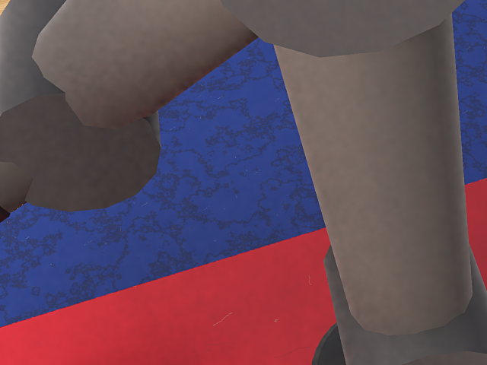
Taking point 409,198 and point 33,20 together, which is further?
point 33,20

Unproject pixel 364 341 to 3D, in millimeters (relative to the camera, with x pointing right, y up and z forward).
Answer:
(69, -91, 487)

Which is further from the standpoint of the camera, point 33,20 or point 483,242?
point 483,242

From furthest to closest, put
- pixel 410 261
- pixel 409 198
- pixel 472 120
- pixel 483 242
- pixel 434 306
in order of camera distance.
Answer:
pixel 472 120 → pixel 483 242 → pixel 434 306 → pixel 410 261 → pixel 409 198

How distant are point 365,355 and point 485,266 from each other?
23.6 centimetres

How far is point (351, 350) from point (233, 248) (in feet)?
4.217

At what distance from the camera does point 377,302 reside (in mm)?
450

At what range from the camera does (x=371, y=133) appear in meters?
0.344

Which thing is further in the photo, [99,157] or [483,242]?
[483,242]

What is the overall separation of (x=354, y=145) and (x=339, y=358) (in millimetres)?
277

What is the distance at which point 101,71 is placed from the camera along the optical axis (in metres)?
0.394

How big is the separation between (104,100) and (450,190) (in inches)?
6.73

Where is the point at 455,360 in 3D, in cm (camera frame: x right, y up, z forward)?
(11.6, -9.7, 46.4)

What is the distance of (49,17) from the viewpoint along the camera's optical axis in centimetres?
46.8

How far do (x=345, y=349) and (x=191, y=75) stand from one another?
209 millimetres

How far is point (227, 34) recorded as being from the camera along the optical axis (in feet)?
1.124

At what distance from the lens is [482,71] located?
6.928ft

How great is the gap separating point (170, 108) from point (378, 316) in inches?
64.61

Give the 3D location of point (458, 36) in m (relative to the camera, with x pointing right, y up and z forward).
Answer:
(0.557, 0.380, 2.203)

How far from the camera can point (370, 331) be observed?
1.592ft

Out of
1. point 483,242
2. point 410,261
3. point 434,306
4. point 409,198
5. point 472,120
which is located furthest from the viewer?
point 472,120

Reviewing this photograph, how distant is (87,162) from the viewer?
46.7cm

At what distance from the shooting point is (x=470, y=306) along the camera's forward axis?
483 millimetres
